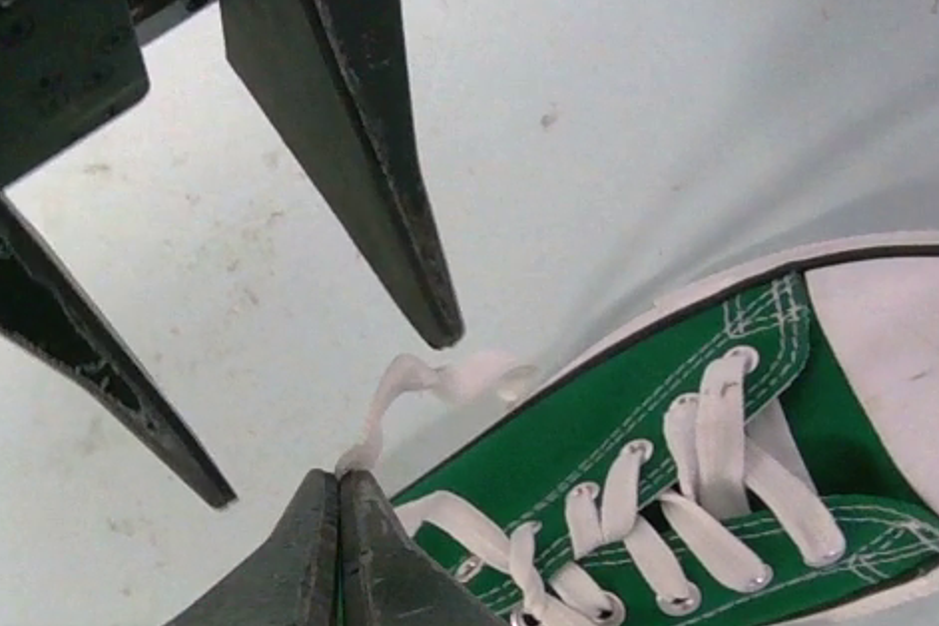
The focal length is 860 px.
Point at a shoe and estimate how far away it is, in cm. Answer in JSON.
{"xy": [860, 411], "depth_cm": 19.8}
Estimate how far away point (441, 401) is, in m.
0.291
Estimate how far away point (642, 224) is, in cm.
26.4
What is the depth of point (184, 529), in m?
0.337
